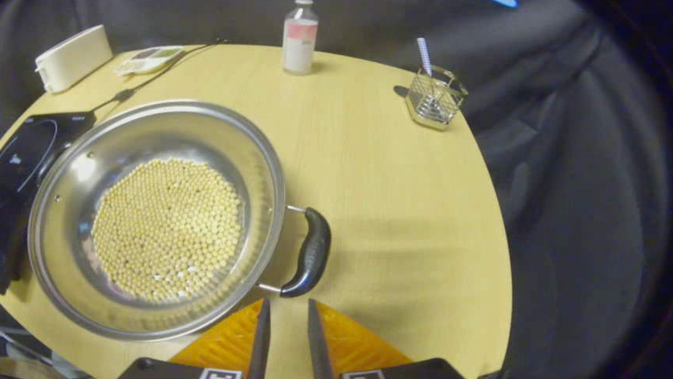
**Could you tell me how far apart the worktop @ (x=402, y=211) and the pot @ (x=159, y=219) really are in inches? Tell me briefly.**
Just about 11.6 inches.

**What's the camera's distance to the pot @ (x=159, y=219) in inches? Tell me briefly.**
9.0 inches.

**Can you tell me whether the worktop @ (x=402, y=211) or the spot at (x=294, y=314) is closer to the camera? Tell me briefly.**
It's the spot at (x=294, y=314).

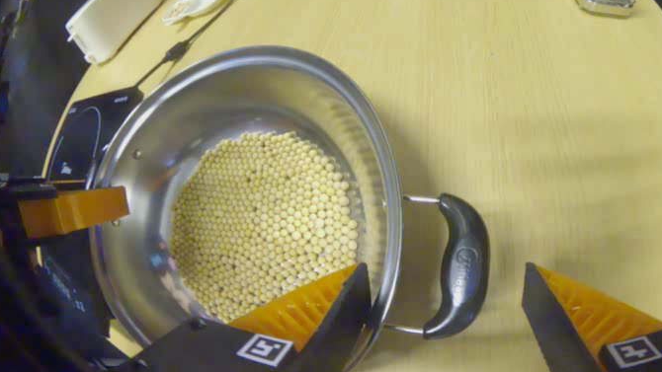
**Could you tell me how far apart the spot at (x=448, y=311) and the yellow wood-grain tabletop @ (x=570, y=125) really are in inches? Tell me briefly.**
Just about 7.8 inches.

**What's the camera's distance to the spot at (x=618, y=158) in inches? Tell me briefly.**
6.8 inches.

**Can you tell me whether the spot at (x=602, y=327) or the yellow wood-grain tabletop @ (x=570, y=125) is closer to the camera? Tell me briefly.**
It's the spot at (x=602, y=327).

